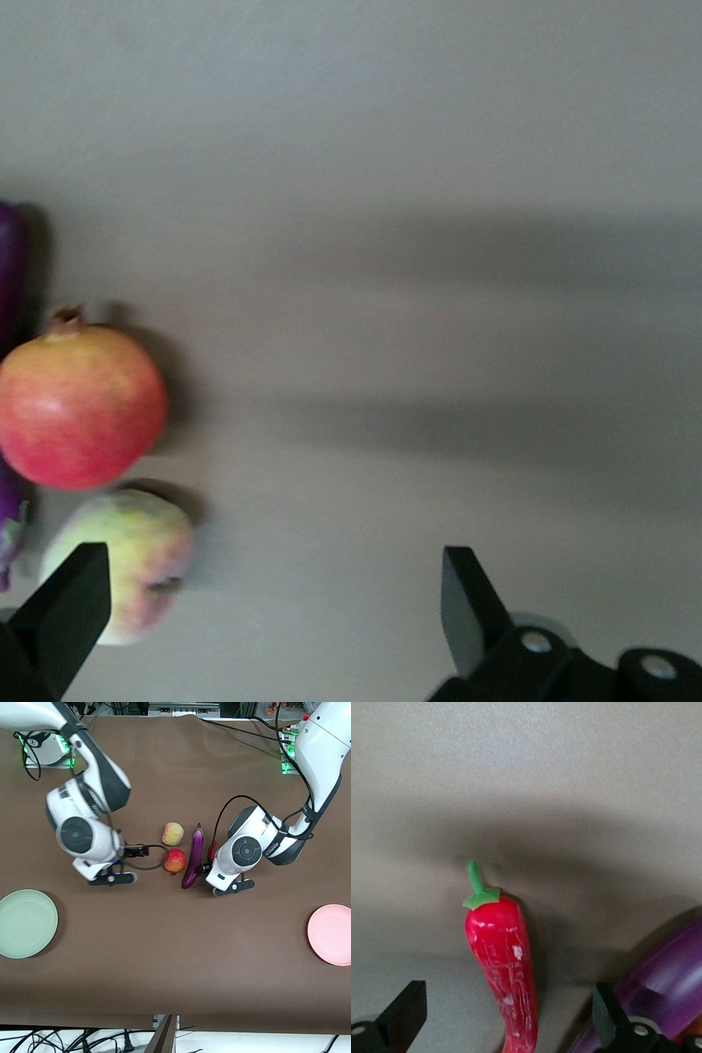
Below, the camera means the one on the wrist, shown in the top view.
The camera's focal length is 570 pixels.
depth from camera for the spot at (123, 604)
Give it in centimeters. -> About 27.6 cm
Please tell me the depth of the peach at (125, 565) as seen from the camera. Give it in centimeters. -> About 27.7 cm
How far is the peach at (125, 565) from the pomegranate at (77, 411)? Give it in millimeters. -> About 93 mm
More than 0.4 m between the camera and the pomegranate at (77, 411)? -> Nope
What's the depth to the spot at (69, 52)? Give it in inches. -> About 9.5 in
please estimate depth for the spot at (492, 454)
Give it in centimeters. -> About 30.2 cm
